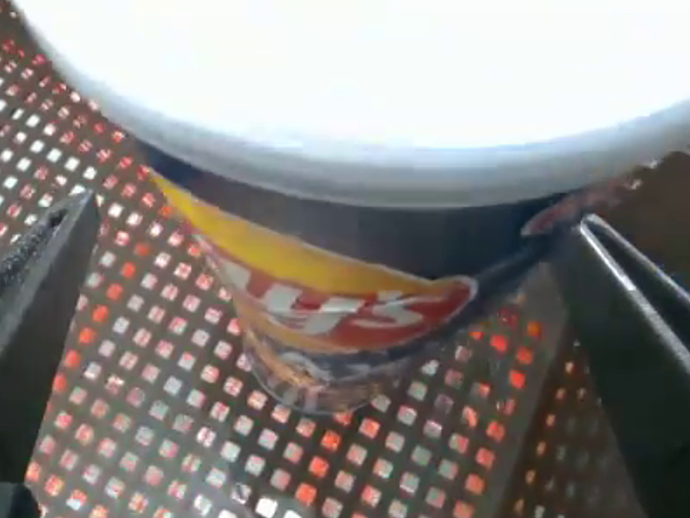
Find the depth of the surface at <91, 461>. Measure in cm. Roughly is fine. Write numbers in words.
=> twenty-one centimetres
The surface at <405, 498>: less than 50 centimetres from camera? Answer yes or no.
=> yes
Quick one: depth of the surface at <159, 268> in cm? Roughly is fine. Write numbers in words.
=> twenty-four centimetres
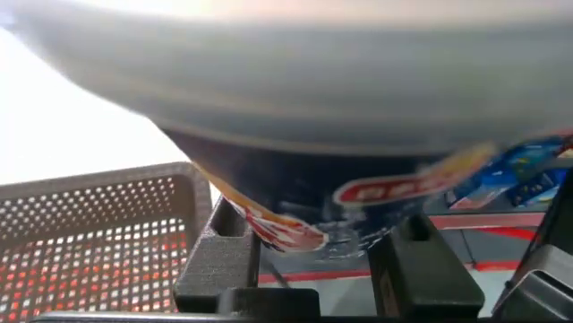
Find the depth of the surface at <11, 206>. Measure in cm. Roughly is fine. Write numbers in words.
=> thirty-one centimetres
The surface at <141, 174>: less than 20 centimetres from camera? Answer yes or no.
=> no
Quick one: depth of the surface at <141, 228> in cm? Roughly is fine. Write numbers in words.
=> thirty-seven centimetres
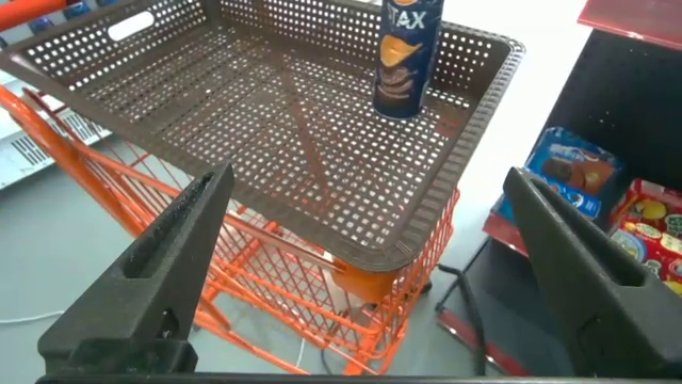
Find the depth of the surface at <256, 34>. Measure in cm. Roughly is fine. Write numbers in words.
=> fifty-six centimetres
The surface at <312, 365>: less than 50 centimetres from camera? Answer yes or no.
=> no
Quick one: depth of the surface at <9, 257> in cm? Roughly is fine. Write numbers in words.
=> one hundred thirty centimetres
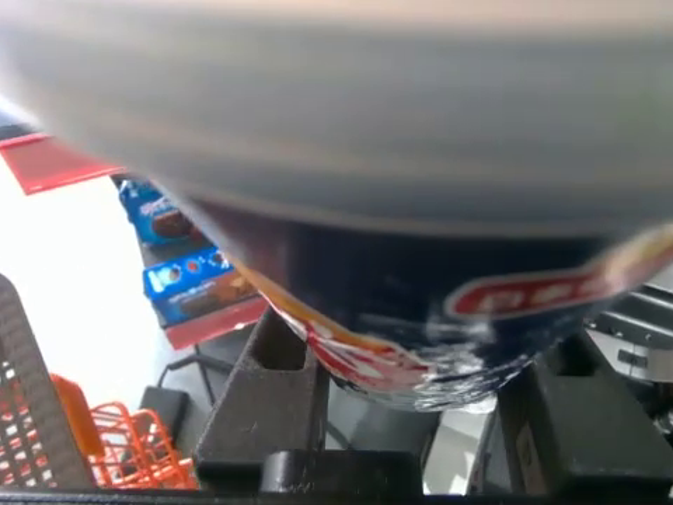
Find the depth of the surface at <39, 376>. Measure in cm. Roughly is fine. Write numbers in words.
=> thirty centimetres
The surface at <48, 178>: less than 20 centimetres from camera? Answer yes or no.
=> no
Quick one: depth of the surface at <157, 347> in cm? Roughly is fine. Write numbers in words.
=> one hundred eleven centimetres
